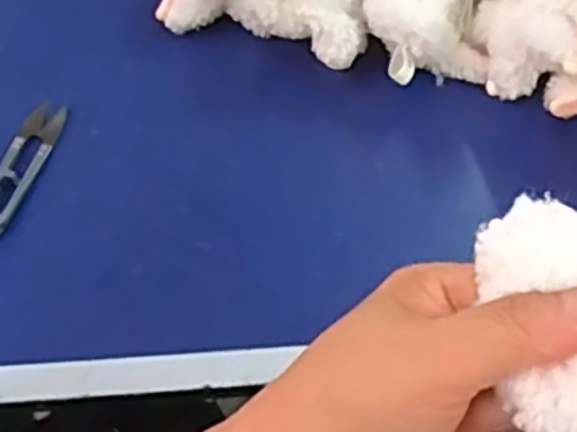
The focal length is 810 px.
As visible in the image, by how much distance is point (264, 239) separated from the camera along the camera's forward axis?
0.497m

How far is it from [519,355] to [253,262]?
0.257 m

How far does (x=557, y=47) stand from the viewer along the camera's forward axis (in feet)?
1.593

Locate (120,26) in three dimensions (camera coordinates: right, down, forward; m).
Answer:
(-0.116, -0.132, 0.550)

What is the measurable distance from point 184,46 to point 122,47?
1.66 inches

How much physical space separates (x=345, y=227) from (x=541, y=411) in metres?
0.259

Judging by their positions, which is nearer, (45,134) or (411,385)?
(411,385)

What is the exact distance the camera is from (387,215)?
1.658 ft

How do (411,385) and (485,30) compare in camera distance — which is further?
(485,30)

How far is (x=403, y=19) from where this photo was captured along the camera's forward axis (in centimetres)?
50.0

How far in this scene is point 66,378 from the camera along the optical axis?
0.420 m

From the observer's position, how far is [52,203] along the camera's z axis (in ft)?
1.583

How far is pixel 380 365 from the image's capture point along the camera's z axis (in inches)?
10.28

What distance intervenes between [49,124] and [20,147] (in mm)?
23

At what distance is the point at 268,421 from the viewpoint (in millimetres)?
269

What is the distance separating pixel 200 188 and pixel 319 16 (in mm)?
131

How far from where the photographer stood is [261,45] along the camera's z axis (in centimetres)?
56.0

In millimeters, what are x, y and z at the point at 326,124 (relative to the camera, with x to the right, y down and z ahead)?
(25, -61, 535)

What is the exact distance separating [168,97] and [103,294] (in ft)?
0.462

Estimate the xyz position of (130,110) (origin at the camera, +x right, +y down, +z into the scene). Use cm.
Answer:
(-10.3, -7.0, 52.4)
